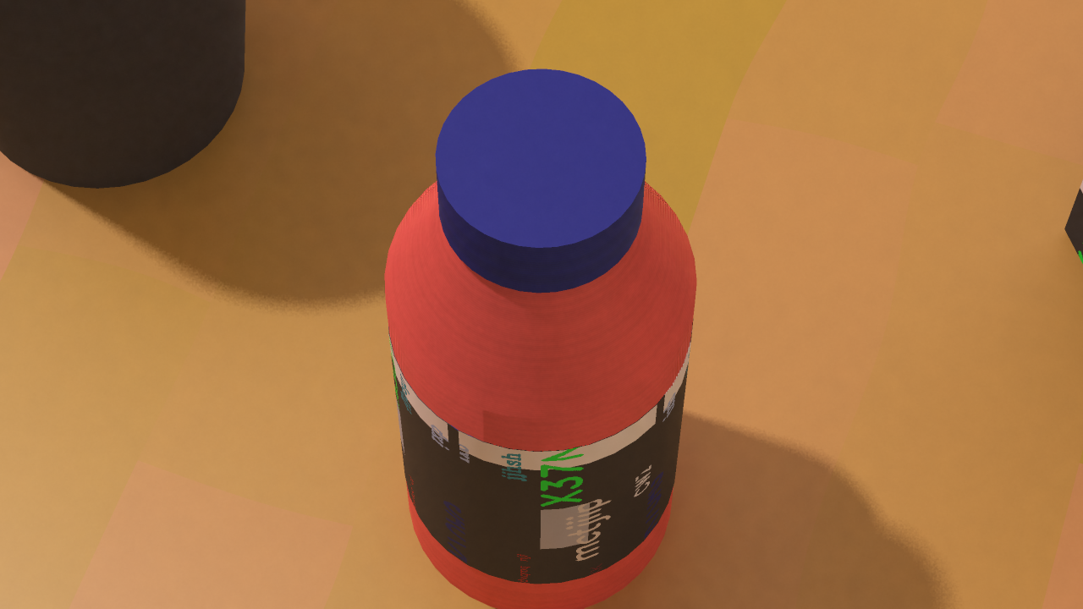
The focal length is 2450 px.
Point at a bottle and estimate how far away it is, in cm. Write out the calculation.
Pixel: (540, 346)
Opposite edges: (389, 338), (690, 338)
Size in the image = 690 - 389 = 301 px
True size ~ 4.6 cm
Depth = focal length * true size / size in the image = 2450 * 4.6 / 301 = 37.4 cm
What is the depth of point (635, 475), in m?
0.399
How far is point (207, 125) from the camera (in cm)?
47.9
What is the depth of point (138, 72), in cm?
44.3
